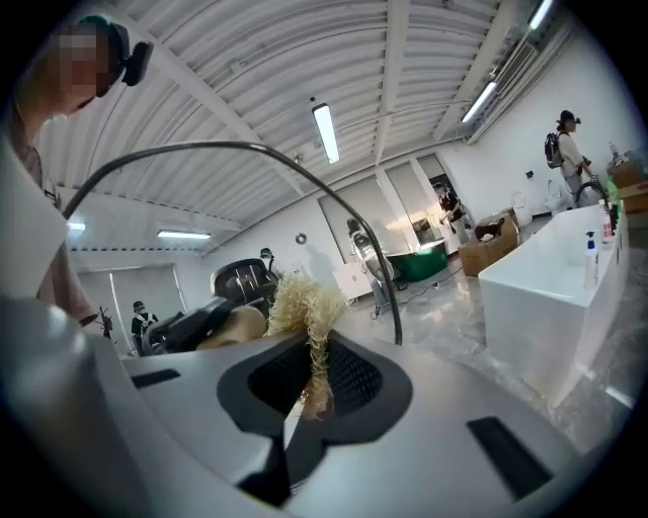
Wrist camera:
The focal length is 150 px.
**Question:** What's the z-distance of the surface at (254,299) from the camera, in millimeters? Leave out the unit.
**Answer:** 644

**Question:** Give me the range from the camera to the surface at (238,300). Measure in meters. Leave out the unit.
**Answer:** 0.623

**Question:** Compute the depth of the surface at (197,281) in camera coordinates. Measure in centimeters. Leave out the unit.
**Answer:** 386.2

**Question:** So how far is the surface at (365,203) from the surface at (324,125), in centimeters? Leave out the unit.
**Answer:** 219.8

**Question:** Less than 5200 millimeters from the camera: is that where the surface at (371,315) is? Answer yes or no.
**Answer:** yes

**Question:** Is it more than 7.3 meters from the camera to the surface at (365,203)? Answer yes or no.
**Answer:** no

